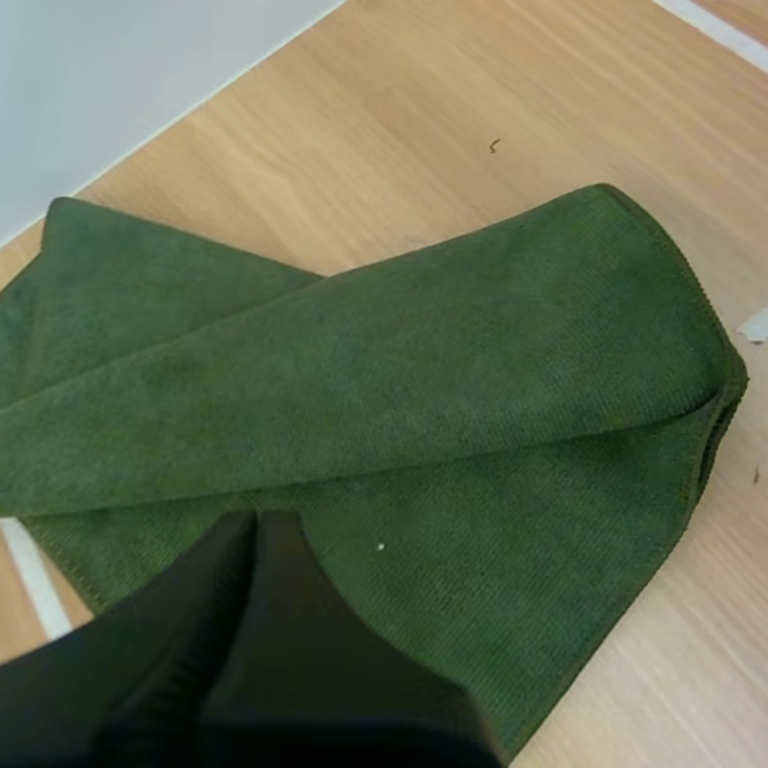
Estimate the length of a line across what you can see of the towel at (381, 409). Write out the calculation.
Physical span ~ 33.8 cm
Edge pixels: (15, 278), (688, 519)
Span in pixels = sqrt((688 - 15)**2 + (519 - 278)**2) = 715 px
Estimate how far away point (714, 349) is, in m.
0.250
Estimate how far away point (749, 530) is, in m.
0.241
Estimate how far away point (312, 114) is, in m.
0.344
